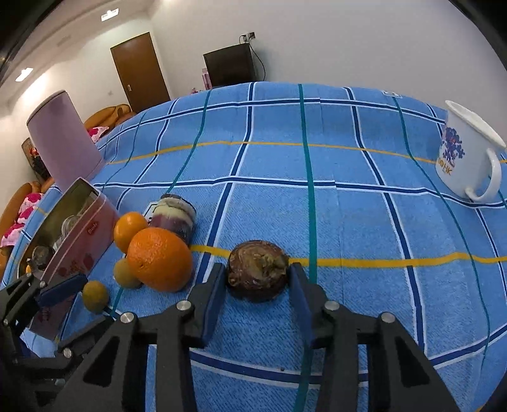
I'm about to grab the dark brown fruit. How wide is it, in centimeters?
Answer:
3.5
